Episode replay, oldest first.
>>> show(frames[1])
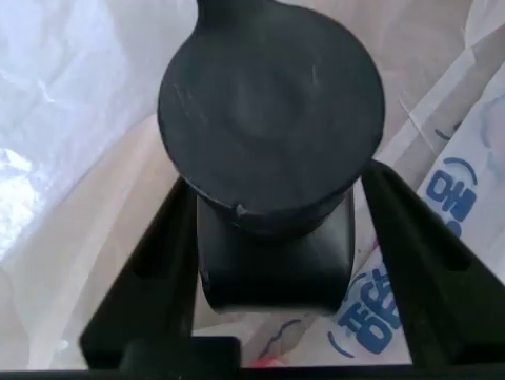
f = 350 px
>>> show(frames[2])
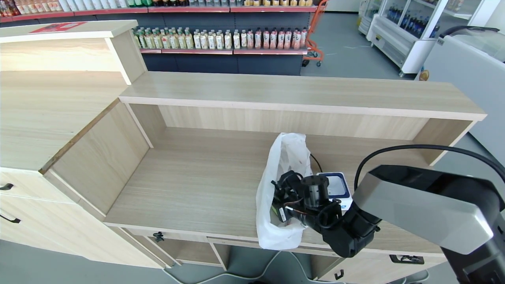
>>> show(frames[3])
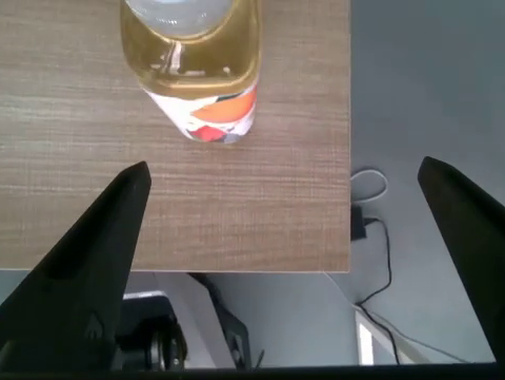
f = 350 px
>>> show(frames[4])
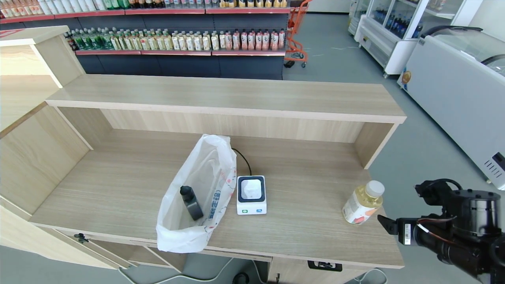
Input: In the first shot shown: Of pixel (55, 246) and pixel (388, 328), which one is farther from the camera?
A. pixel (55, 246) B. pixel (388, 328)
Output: A. pixel (55, 246)
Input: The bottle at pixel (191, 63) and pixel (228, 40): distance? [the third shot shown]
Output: 1.8 centimetres
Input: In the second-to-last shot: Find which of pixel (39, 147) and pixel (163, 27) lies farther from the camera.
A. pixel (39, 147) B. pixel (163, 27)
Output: A. pixel (39, 147)
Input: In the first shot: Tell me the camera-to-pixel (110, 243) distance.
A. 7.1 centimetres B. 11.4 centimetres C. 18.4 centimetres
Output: C. 18.4 centimetres
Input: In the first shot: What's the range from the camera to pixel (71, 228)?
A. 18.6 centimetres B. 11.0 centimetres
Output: A. 18.6 centimetres
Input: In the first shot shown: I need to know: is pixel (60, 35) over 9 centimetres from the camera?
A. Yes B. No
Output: A. Yes
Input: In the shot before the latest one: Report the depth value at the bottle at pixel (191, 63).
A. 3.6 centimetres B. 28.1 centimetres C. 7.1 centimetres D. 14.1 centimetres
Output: D. 14.1 centimetres
